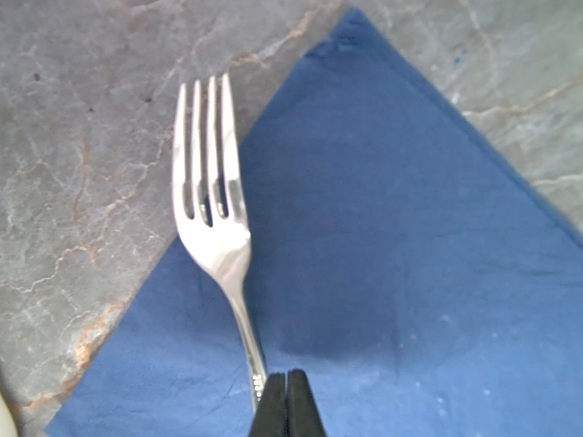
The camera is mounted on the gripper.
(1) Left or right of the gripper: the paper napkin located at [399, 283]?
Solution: Right
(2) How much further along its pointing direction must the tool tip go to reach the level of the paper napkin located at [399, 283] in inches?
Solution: 0.6 in
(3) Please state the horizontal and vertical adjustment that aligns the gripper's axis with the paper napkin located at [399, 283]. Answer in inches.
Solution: 1.6 in to the right, 1.1 in up
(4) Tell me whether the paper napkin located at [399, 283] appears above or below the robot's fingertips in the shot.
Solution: Above
